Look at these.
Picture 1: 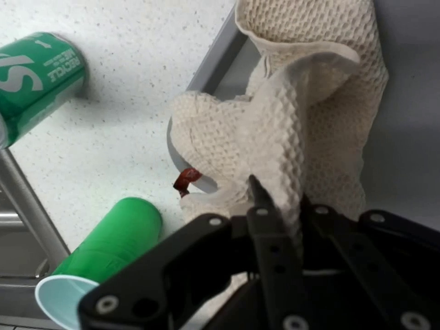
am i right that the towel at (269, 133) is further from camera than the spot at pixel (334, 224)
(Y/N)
Y
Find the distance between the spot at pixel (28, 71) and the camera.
About 22.5 cm from the camera.
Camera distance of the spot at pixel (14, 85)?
Maybe 21.1 cm.
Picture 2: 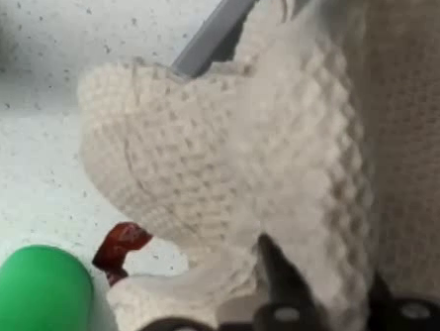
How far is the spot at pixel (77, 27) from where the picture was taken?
It's roughly 34.8 cm from the lens.
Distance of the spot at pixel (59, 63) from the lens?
Somewhere near 35.9 cm.
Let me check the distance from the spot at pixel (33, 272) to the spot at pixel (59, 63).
Estimated: 12.2 cm.
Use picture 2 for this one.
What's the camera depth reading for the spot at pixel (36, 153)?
38.9 cm.
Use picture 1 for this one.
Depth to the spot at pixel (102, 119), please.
Roughly 31.4 cm.
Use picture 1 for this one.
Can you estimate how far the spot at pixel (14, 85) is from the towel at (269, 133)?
That's roughly 17.1 cm.
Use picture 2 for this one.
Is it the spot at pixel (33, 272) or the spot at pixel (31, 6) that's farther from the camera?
That's the spot at pixel (33, 272).
